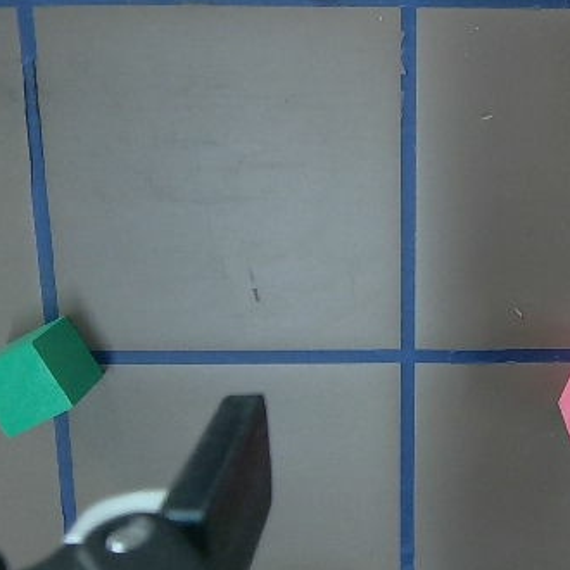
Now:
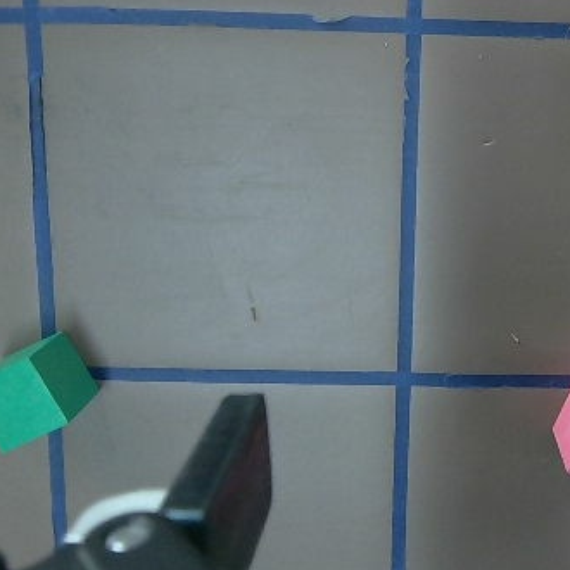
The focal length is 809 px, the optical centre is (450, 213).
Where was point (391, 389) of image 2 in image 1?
[395, 366]
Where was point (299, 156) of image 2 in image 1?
[297, 134]
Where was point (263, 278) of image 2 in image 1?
[264, 259]
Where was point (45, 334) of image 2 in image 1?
[48, 319]
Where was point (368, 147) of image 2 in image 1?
[366, 124]
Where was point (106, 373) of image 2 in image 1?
[109, 357]
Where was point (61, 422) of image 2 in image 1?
[66, 406]
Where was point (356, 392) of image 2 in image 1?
[361, 371]
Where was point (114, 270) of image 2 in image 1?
[115, 253]
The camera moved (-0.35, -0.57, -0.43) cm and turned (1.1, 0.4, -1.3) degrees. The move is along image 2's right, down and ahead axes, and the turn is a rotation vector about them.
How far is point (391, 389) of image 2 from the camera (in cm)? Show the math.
In image 1: (395, 366)
Lens distortion: small
With the camera's turn undone = (395, 366) rotated by (-1.1, -0.4, 1.3) degrees = (385, 381)
Shift in y = 381 - 389 = -8 px, too small to triangulate
Estimated depth ≈ 55.3 cm
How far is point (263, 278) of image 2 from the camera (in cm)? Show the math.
In image 1: (264, 259)
Lens distortion: small
With the camera's turn undone = (264, 259) rotated by (-1.1, -0.4, 1.3) degrees = (257, 270)
Shift in y = 270 - 278 = -8 px, too small to triangulate
Estimated depth ≈ 53.7 cm
